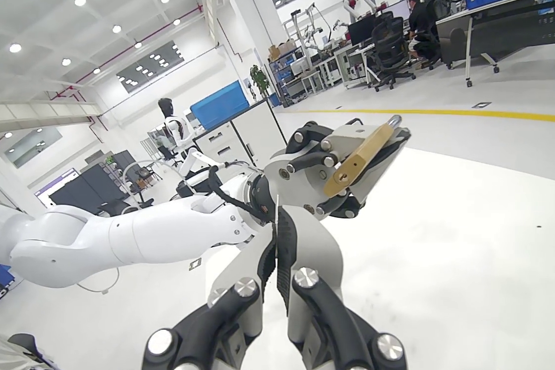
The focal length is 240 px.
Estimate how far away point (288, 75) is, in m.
6.049
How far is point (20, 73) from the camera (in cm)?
420.7
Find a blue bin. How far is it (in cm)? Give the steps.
Pixel: (215, 109)
Edges: (198, 119), (243, 93)
Span in the image = √((243 - 198)² + (119 - 93)²) = 52 px
Real span ≈ 49.5 cm
Distance from the camera = focal length × real span / span in the image = 240 × 49.5 / 52 = 228.5 cm
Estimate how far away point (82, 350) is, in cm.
220.6
